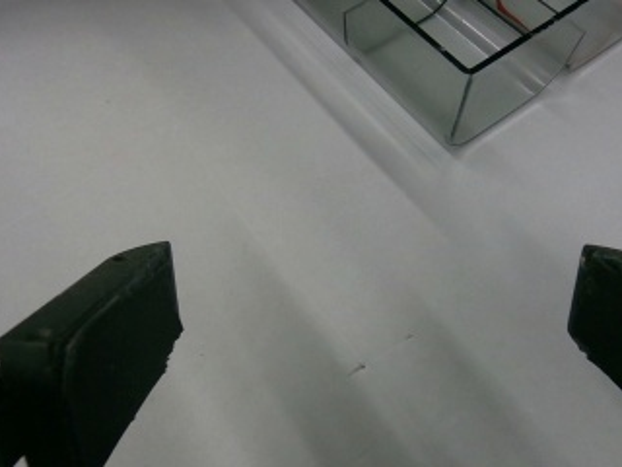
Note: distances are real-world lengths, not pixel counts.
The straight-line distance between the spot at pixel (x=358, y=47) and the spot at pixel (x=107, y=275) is fourteen centimetres.
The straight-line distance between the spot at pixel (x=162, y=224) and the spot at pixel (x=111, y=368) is ten centimetres.
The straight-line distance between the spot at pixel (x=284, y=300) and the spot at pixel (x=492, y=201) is eight centimetres.
